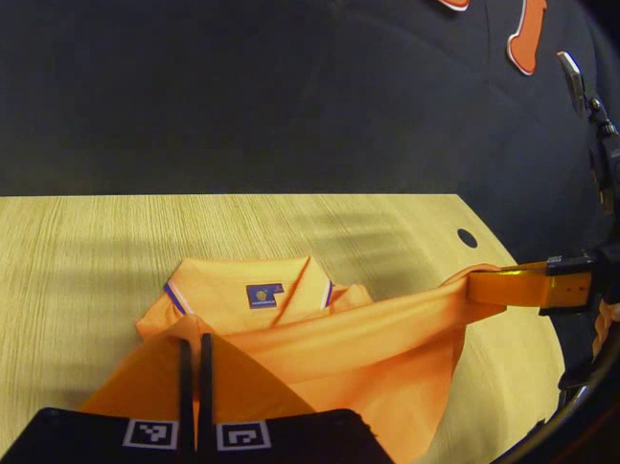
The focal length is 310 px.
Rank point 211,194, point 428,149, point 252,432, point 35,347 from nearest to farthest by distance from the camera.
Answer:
point 252,432
point 35,347
point 211,194
point 428,149

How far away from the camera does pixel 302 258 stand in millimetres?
371

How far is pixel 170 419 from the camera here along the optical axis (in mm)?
70

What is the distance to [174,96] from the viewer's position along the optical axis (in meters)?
0.274

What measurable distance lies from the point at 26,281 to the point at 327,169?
0.440 m

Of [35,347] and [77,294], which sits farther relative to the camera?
[77,294]

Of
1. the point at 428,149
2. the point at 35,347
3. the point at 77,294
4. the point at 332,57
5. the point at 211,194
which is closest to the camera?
the point at 35,347

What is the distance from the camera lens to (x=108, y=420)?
0.185ft

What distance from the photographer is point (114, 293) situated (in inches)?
9.83

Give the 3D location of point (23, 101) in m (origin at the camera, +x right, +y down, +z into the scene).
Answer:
(-0.282, -0.157, 0.184)

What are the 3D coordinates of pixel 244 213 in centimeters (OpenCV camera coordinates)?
(-8.9, -2.8, 41.5)

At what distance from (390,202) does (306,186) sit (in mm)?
193

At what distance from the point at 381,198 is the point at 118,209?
459 millimetres

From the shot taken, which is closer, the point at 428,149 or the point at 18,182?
the point at 18,182

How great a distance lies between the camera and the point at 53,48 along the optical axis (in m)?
0.163

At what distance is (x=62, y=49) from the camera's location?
0.170 metres

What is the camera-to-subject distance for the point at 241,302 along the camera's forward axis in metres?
0.297

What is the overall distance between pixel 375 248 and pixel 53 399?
44.2 cm

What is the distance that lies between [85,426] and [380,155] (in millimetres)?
517

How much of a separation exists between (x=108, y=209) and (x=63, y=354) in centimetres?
22.4

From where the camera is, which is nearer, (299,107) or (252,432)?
(252,432)

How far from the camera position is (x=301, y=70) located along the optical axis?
0.316 metres

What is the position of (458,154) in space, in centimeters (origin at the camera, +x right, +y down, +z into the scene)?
(33.3, -16.9, 58.6)
